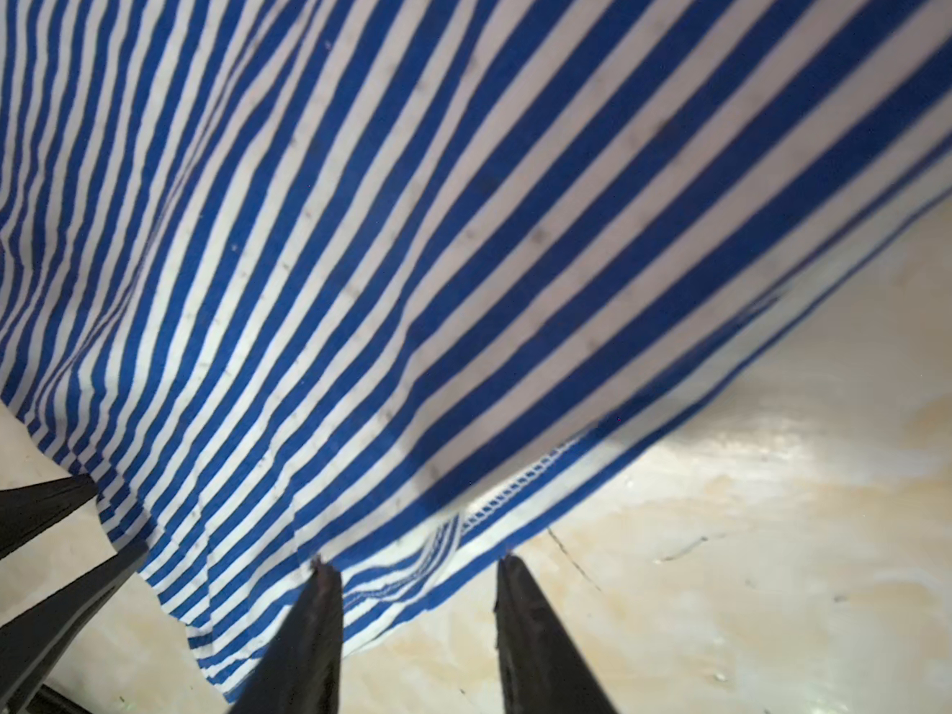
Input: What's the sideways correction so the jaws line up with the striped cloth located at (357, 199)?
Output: Left 1.7 cm.
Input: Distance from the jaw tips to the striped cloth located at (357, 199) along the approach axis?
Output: 5.8 cm.
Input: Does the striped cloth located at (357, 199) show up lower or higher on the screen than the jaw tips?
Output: Higher.
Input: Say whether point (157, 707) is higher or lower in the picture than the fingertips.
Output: Lower.
